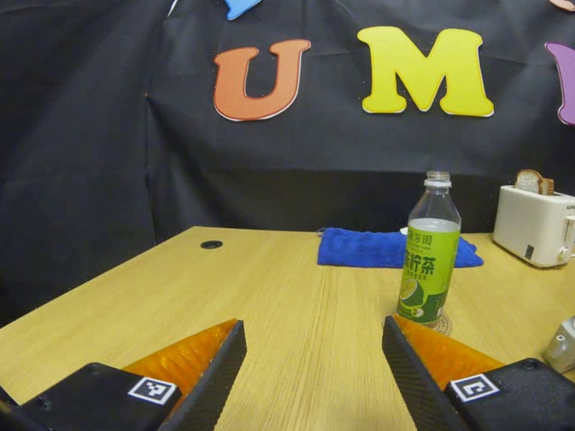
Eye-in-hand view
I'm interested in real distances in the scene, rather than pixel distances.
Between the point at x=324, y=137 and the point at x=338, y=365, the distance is 54.6 centimeters.
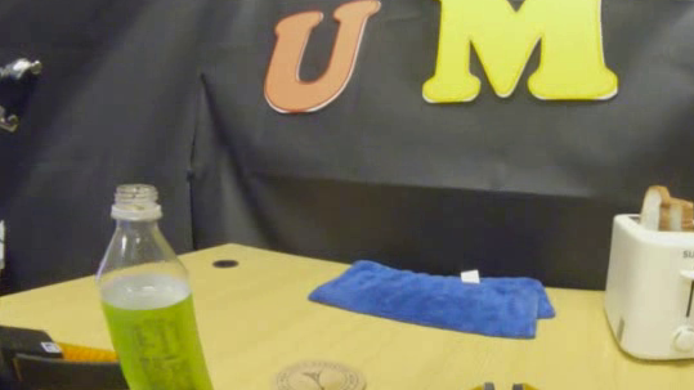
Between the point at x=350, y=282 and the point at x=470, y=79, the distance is 47.6 centimeters.
